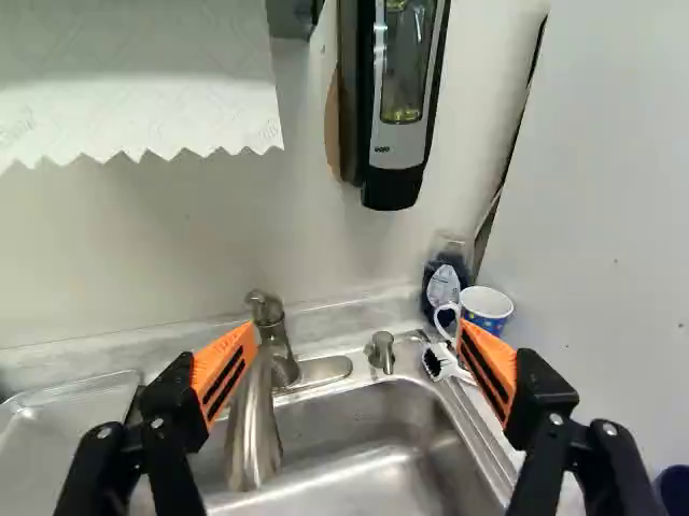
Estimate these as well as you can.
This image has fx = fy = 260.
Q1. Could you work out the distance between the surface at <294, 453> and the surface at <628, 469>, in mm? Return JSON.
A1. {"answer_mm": 557}

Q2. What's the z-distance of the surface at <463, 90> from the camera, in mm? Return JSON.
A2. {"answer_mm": 407}

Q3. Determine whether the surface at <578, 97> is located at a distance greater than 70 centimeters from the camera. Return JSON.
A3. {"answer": false}

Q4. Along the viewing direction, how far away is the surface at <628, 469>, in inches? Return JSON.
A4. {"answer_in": 3}

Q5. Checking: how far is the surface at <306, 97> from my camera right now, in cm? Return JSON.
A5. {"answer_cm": 36}

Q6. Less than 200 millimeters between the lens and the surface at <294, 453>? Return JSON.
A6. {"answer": false}

